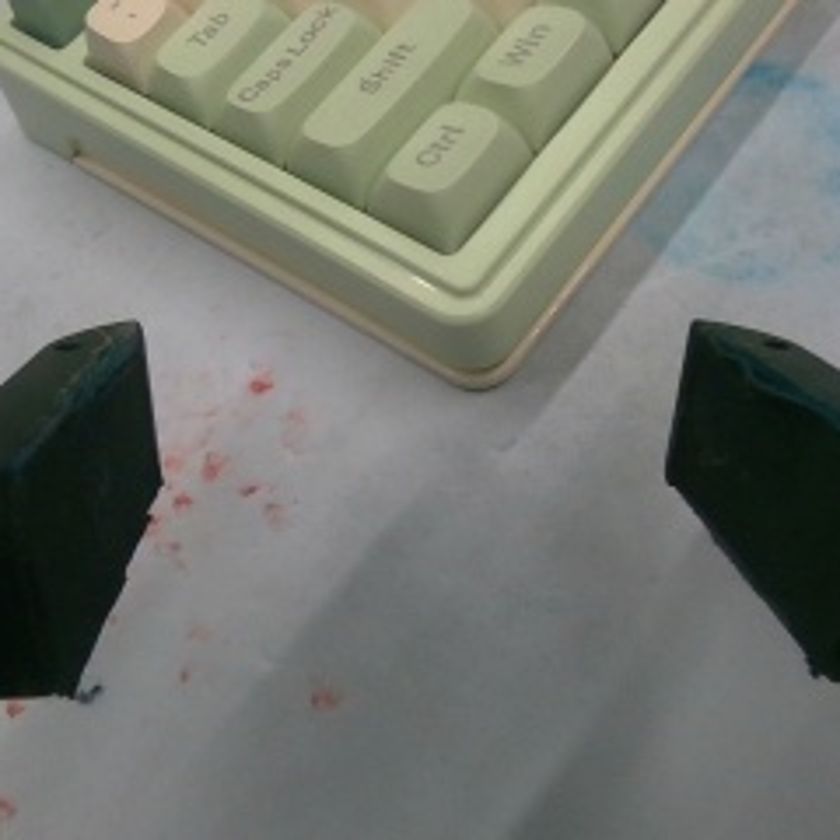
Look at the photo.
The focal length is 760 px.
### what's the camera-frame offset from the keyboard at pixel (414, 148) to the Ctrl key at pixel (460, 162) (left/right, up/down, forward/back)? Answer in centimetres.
0.7 cm to the right, 0.4 cm down, 0.4 cm back.

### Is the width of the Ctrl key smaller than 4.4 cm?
Yes.

